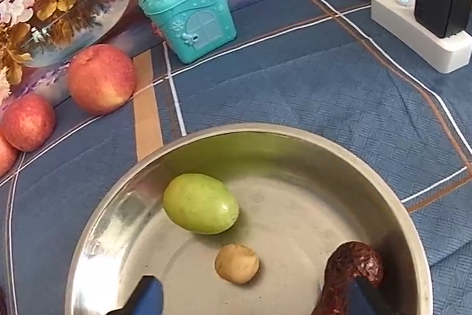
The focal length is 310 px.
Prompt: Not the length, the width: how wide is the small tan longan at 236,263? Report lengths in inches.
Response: 1.1 inches.

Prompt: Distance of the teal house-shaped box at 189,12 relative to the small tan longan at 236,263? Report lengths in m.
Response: 0.238 metres.

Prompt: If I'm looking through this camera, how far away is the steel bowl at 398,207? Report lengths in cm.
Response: 15.7 centimetres.

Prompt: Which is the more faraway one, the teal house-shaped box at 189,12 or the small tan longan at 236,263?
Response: The teal house-shaped box.

